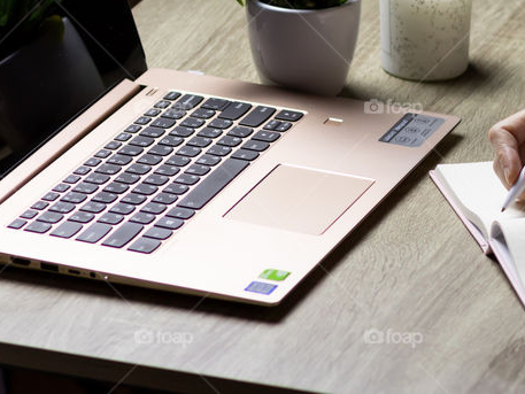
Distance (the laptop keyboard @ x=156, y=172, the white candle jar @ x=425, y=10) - 0.24 m
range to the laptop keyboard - 1.15 m
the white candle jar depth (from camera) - 1.27 m
